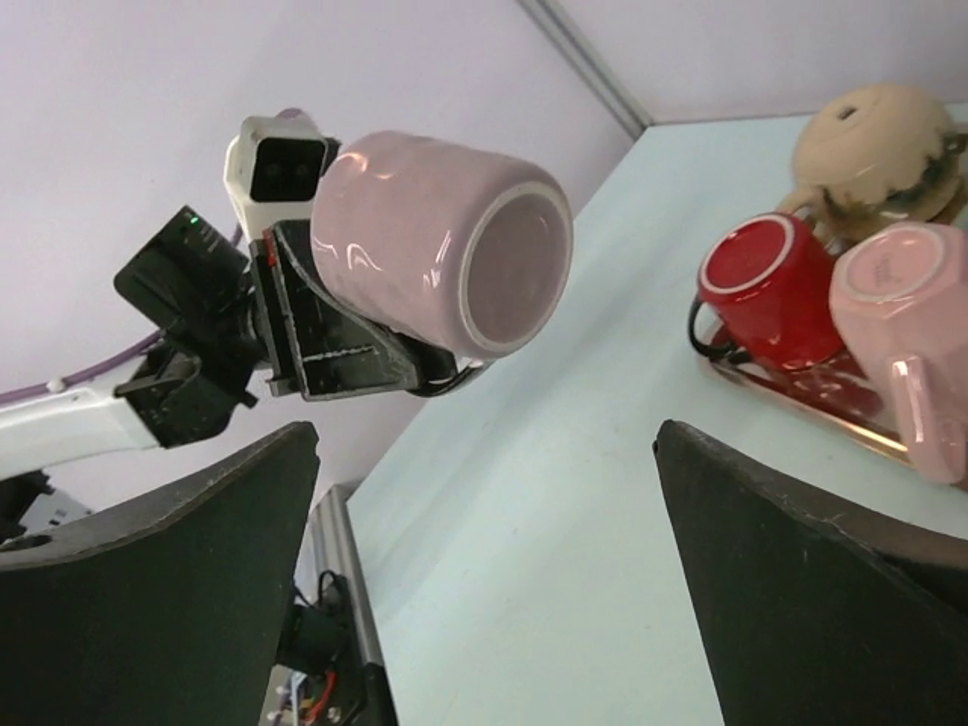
When the lilac mug at (442,241) is spotted after the pink handle during a straight side-to-side glance across the photo, toward which side, right or left, is the glance moving?
A) left B) right
-> A
Is the left half of the image free of the pink mug at (899,291)?
A) yes B) no
-> A
A sideways reach starts at the lilac mug at (442,241) and ends at the pink handle. Which image direction is that, right or left?
A) right B) left
-> A
In a camera coordinate system whose z axis points into the scene, would the red mug at (767,273) sit at a higher z than the lilac mug at (442,241)?
A) no B) yes
-> B
If depth is the z coordinate along the optical axis, pointing away from the lens, is the depth of the lilac mug at (442,241) lower than that of the red mug at (767,273)?
A) no B) yes
-> B
In the camera image, with column numbers increasing leftward, does the red mug at (767,273) have a smaller or larger column number than the gripper?
A) larger B) smaller
-> B
